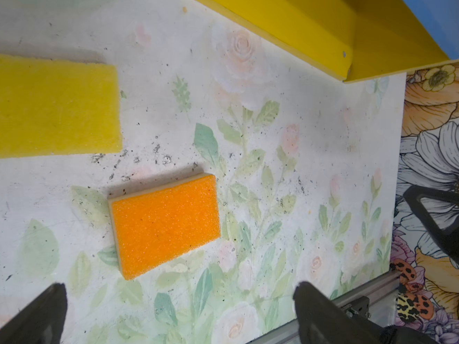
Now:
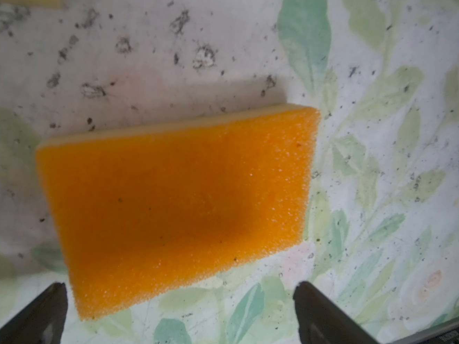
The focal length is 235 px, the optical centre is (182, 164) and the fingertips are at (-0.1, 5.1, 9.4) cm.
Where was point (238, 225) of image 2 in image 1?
[190, 228]
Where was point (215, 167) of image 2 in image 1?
[176, 203]
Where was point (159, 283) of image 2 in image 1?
[158, 259]
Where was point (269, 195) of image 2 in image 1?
[201, 213]
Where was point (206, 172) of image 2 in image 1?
[173, 205]
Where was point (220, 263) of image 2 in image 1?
[184, 248]
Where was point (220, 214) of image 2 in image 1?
[181, 223]
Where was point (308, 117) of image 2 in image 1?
[210, 178]
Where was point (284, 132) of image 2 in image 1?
[202, 185]
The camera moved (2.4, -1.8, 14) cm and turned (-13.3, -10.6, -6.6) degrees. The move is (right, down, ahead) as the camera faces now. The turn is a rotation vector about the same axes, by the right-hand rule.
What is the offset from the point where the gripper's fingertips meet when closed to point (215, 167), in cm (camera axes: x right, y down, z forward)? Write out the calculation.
Match in image 1: (176, 203)
Lens distortion: small, but non-square pixels can throw off triangulation
Depth by eye ≈ 9.6 cm
Right of the camera = (x - centre x) * depth / focal length = (215 - 182) * 9.6 / 235 = 1.3 cm
Down from the camera = (y - centre y) * depth / focal length = (167 - 164) * 9.6 / 235 = 0.1 cm
Offset = (right, down, depth) - fingertips = (1.3, 0.1, 9.6) - (-0.1, 5.1, 9.4) = (1.4, -5.0, 0.2) cm
Between the fingers? no
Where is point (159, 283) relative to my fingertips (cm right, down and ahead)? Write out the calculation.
Match in image 1: (158, 259)
Lens distortion: small
Without the rotation = (158, 259) rotated by (13.3, 10.6, 6.6) degrees = (195, 199)
Shift in y = 199 - 283 = -84 px
Pixels from centre = 199 - 164 = 35 px
Depth = (focal length * move down - pixels from centre * move ahead) / shift = (235 * (-1.8) - 35 * 14) / (-84) = (-423 - 490) / (-84) = -913 / (-84) = 10.9 cm
Right of the camera ≈ -1.0 cm
Down from the camera ≈ 5.2 cm
Offset = (right, down, depth) - fingertips = (-1.0, 5.2, 10.9) - (-0.1, 5.1, 9.4) = (-0.9, 0.1, 1.5) cm
Between the fingers? maybe
